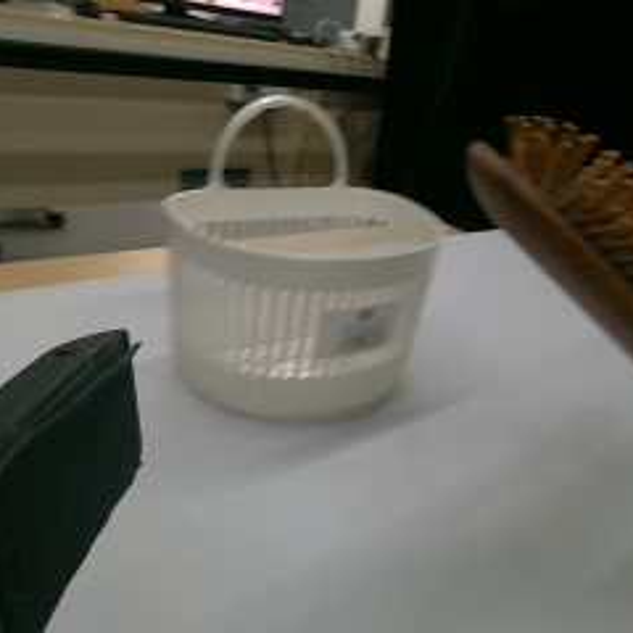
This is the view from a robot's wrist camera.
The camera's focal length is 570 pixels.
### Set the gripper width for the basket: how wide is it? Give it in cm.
15.9 cm

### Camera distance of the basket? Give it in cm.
26.6 cm

